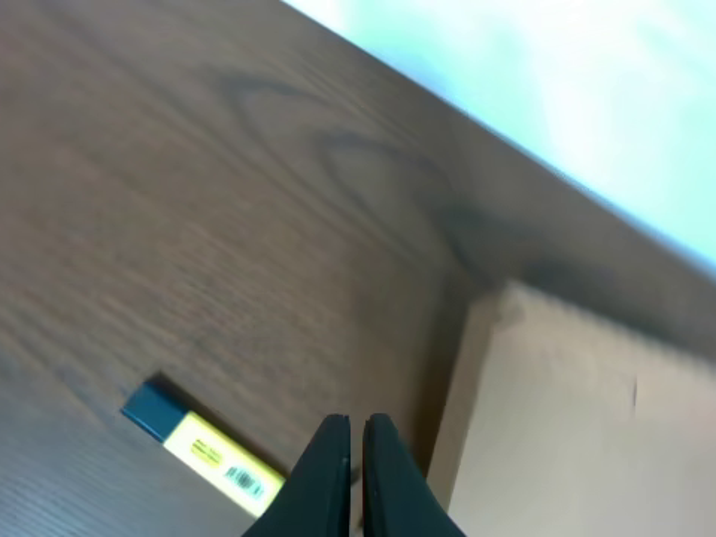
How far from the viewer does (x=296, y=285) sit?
1.138 feet

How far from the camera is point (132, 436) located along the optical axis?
0.294m

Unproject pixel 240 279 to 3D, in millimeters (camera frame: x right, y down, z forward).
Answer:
(-82, 8, 337)

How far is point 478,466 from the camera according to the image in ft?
0.805

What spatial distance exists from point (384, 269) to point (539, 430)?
15.9cm

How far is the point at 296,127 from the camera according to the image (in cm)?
38.1

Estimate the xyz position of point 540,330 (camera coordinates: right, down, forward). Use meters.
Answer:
(0.097, 0.033, 0.259)

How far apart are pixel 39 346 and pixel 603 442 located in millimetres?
336

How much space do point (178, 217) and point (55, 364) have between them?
0.395 ft

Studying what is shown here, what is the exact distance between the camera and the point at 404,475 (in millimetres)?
69

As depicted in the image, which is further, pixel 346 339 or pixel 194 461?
pixel 346 339

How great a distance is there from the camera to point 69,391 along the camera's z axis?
0.291 m

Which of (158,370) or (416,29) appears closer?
(158,370)

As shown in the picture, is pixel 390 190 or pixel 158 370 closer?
pixel 158 370

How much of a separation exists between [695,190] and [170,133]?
41.1 cm

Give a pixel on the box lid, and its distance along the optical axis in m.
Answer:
(575,434), 0.265 m

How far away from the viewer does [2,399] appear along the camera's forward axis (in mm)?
281

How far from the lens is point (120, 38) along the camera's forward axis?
36.2cm
